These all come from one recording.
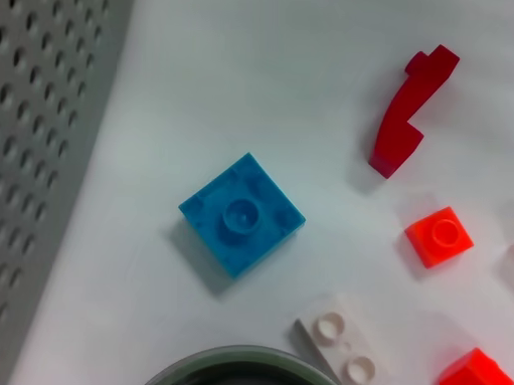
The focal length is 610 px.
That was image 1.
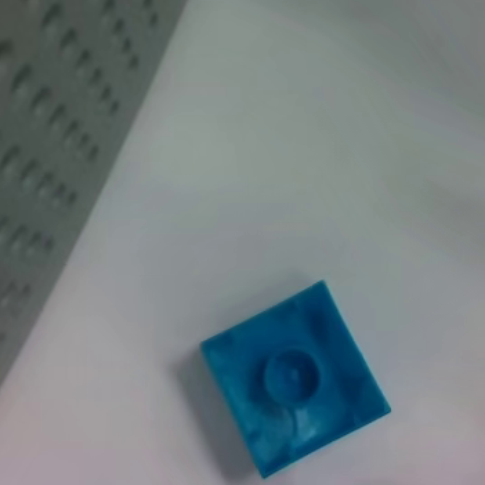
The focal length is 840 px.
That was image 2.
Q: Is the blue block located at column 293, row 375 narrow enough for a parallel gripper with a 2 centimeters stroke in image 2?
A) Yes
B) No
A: B
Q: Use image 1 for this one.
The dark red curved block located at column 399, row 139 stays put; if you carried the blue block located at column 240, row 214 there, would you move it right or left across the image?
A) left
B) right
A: B
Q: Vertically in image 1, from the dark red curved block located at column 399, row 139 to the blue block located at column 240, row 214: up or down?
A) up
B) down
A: B
